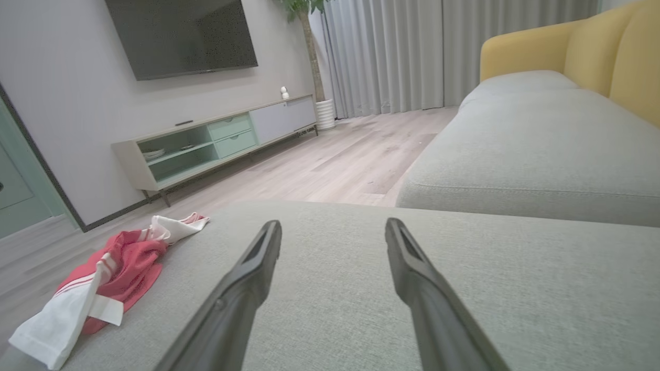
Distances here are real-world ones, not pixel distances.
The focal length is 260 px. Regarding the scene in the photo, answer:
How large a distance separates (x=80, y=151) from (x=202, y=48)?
1.283 metres

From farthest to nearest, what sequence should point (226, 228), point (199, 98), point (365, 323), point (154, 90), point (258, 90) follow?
point (258, 90) → point (199, 98) → point (154, 90) → point (226, 228) → point (365, 323)

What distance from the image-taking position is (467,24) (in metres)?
3.027

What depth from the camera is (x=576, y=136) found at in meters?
0.581

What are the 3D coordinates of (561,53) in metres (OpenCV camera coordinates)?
(1.810, -1.038, 2.019)

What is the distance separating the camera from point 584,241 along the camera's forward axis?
26.2 cm

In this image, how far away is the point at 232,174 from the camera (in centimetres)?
236.9

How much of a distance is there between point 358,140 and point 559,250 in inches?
95.62

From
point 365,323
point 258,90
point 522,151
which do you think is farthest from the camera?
point 258,90

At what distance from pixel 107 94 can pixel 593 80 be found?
2.910 meters

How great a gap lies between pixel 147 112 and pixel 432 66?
316.4 cm

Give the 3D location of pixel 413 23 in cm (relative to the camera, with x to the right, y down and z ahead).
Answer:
(102.9, -198.4, 329.9)

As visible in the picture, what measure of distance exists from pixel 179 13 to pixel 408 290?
2821mm

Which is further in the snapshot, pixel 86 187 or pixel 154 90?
pixel 154 90

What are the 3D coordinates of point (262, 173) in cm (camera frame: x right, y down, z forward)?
(-57.3, -10.2, 219.9)

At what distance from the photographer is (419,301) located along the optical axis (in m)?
0.074

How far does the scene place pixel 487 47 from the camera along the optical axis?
2.354 meters

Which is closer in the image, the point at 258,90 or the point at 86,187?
the point at 86,187

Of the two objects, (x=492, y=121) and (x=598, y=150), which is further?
(x=492, y=121)

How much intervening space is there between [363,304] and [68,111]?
7.630 ft

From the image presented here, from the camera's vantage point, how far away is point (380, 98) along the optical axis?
3.870 metres

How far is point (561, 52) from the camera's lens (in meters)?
2.017

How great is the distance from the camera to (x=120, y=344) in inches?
10.16
